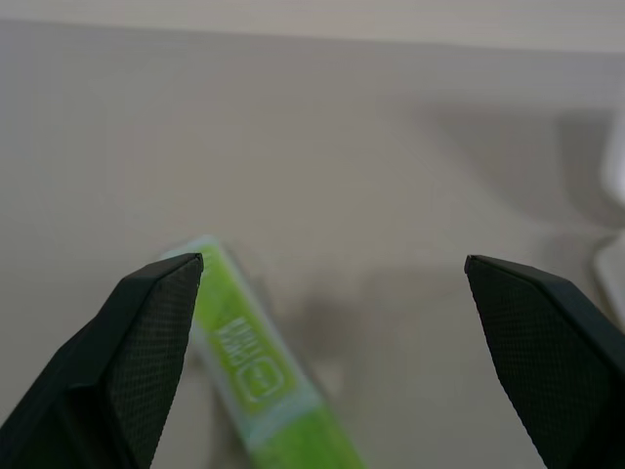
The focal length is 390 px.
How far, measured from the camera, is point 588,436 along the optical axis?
6.1 cm

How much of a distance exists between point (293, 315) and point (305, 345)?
0.041 feet

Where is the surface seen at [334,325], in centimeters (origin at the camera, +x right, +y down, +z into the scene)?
(0.8, 3.2, 13.8)

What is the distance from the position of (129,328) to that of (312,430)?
7.1cm

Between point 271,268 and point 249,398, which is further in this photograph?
point 271,268

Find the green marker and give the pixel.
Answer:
(259, 375)

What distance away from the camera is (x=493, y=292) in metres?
0.090

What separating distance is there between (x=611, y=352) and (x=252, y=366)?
0.317 feet

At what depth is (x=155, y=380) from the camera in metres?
0.072

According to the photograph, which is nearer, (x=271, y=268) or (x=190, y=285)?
(x=190, y=285)

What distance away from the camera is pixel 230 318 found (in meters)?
0.136

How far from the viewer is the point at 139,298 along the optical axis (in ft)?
0.227

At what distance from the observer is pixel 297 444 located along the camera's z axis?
0.110m

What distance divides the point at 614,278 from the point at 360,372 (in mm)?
104

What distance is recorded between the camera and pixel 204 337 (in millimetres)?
133

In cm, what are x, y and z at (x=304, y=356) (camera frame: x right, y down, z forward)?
(-0.2, 4.1, 13.2)

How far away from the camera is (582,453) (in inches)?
2.42
